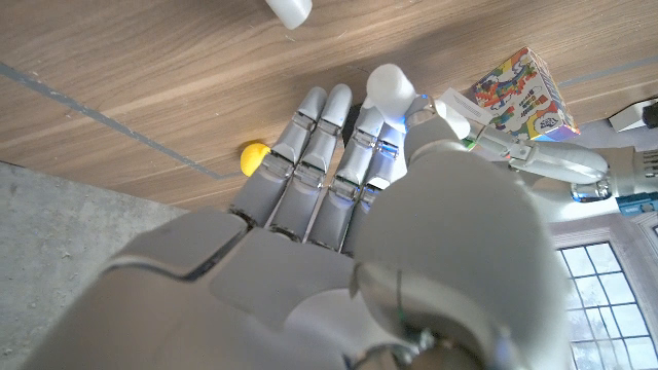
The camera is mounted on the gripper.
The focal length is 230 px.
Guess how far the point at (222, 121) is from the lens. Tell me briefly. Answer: Measured from the camera, the point at (222, 121) is 37.5 cm away.
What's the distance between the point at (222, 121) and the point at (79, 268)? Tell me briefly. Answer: Going straight from the point at (222, 121) to the point at (79, 268) covers 40.0 cm.
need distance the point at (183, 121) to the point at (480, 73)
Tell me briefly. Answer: The distance from the point at (183, 121) to the point at (480, 73) is 48.8 cm.
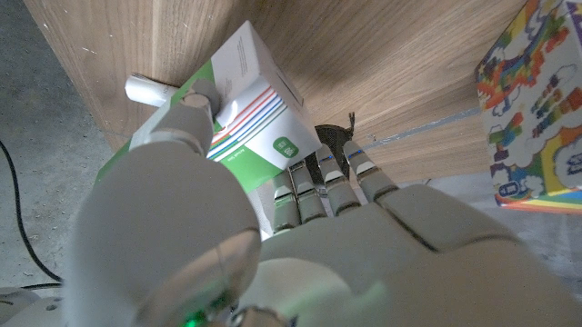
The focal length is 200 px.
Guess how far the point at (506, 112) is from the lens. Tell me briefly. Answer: Measured from the camera, the point at (506, 112) is 15.9 cm away.
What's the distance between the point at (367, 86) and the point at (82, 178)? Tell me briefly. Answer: Going straight from the point at (367, 86) to the point at (82, 178) covers 82.4 cm.
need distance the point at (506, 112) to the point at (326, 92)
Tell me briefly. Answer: The distance from the point at (506, 112) to the point at (326, 92) is 16.4 cm.
